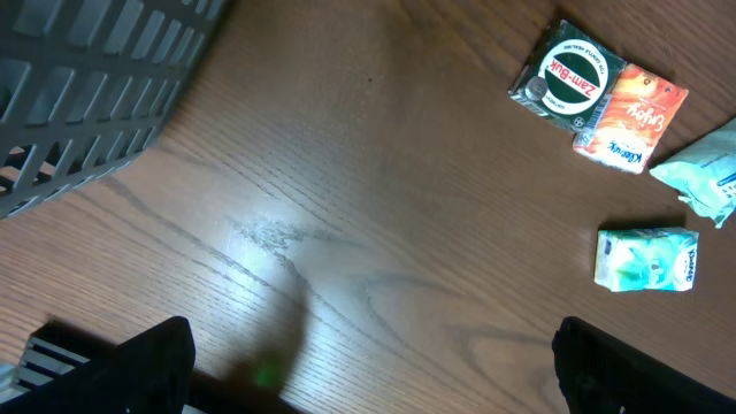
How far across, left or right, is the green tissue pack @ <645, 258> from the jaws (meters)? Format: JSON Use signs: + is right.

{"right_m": 0.237}

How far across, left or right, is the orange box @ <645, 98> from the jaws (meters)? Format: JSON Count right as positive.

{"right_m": 0.214}

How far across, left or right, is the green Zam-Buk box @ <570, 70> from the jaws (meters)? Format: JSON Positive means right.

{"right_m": 0.155}

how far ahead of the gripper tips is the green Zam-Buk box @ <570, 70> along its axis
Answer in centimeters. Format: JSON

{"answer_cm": 23.4}

